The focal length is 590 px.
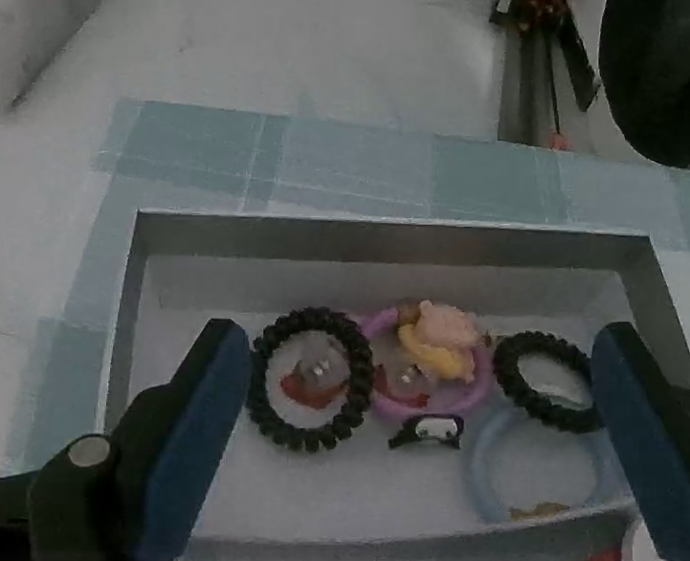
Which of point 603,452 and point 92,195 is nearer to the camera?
point 603,452

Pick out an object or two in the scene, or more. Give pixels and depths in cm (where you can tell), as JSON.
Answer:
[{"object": "pale blue ring", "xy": [537, 465]}, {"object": "grey open box", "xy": [380, 247], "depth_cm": 19.0}, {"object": "checked blue tablecloth", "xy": [323, 156], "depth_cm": 27.0}]

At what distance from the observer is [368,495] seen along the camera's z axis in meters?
0.19

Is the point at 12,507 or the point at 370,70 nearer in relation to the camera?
the point at 12,507

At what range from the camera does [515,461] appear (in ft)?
0.66

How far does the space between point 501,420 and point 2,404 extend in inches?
23.15

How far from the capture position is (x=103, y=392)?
0.14 meters

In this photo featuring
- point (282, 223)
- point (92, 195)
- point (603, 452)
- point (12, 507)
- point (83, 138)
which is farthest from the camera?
point (83, 138)

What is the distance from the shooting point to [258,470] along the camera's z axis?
0.631 feet

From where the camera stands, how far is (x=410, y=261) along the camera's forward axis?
19.8cm

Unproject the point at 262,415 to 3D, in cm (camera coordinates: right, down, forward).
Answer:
(-2.8, 4.6, 19.5)

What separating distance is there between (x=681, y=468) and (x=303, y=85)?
0.88 m

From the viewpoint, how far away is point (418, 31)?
98.7 cm

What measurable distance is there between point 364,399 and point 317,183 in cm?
11.0

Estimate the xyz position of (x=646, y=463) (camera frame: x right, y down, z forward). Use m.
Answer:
(0.045, 0.030, 0.081)

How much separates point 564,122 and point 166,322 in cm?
83.5

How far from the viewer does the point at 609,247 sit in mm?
196

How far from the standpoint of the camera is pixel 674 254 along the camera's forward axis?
0.27 metres
